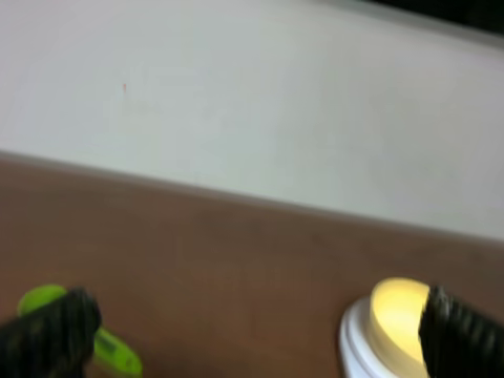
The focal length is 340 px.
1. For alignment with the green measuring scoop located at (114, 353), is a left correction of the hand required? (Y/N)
Y
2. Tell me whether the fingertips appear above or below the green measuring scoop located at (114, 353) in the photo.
Above
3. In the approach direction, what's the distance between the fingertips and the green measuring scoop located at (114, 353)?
Approx. 16 cm
